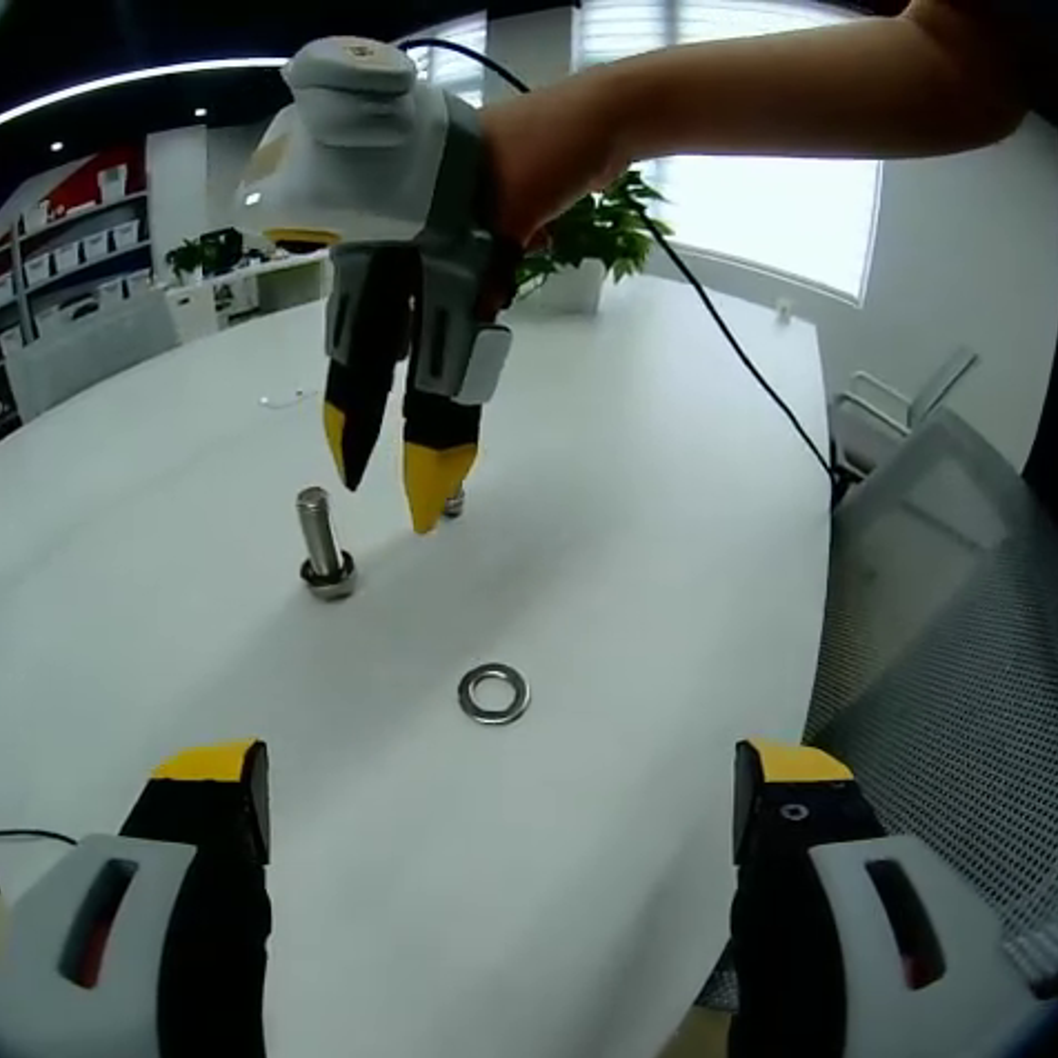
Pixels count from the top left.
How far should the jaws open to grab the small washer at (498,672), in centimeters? ~3.6 cm
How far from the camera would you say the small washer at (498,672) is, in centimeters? ~23.8 cm
